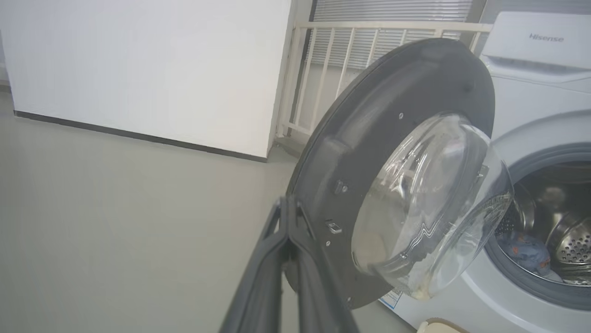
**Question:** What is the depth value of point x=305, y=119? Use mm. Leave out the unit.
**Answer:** 1617

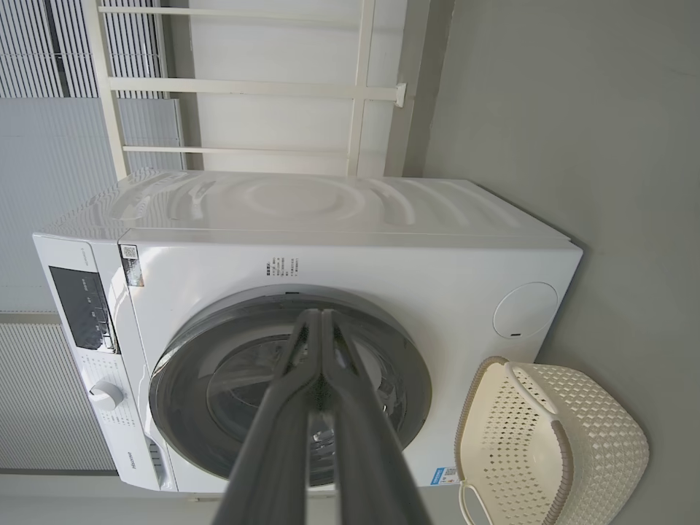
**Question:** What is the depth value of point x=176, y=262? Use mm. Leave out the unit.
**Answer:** 450

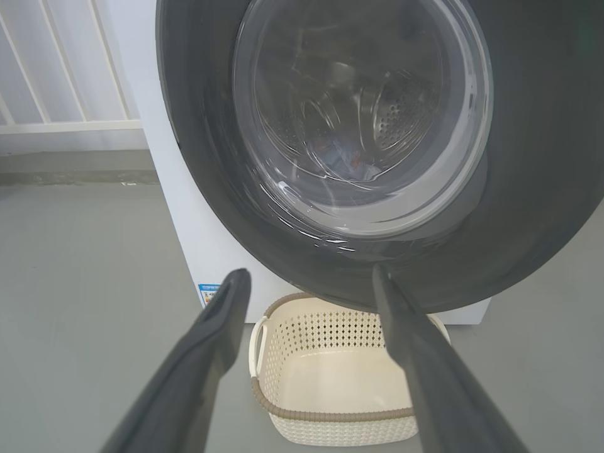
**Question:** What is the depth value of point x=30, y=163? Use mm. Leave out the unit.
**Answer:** 1217

